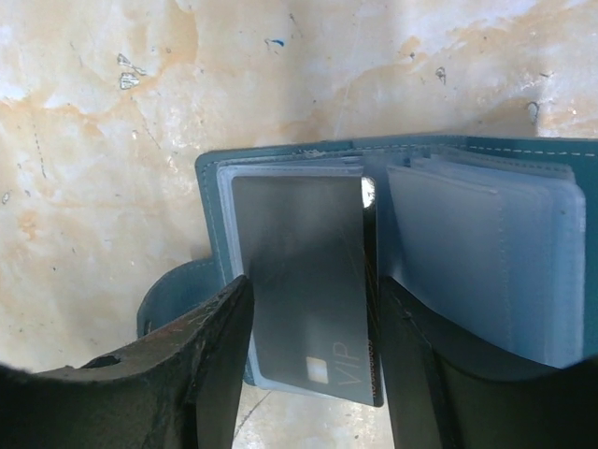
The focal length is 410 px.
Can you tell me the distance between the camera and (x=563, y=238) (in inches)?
3.31

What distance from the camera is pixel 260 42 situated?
134mm

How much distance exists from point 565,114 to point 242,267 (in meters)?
0.120

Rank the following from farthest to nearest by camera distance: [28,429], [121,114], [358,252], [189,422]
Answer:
[121,114]
[358,252]
[189,422]
[28,429]

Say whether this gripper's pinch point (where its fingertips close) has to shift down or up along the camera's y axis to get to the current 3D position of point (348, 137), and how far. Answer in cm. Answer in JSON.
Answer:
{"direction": "up", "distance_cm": 5.1}

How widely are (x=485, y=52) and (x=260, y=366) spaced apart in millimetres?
138

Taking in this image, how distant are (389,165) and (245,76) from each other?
0.191 feet

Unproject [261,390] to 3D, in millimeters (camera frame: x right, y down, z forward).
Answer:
(-17, 76, 187)

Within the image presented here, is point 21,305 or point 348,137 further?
point 21,305

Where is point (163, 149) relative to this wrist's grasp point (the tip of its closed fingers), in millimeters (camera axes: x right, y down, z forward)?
(-57, -50, 8)

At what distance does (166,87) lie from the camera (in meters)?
0.149

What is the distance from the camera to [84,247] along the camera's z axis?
0.604ft

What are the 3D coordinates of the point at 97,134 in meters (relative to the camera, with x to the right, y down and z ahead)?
(-0.078, -0.035, 0.163)

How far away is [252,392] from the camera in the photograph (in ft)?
0.617

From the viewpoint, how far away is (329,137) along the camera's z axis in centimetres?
13.9

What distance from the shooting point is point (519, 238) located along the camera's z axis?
3.56 inches

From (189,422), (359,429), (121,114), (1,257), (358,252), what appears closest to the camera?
(189,422)

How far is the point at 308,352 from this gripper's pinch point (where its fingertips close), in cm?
2.6

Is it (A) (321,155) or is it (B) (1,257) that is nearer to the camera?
(A) (321,155)

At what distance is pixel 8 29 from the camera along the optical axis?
0.516ft

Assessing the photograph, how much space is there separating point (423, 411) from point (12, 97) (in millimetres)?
186

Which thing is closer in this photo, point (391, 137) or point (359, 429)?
point (391, 137)

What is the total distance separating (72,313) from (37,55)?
0.378ft

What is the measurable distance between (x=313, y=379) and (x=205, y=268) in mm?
59

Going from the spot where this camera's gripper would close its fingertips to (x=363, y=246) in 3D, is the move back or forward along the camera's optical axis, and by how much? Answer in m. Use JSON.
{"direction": "back", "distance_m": 0.021}

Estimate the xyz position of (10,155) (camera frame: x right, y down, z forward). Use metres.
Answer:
(-0.121, -0.029, 0.177)

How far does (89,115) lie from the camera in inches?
6.33
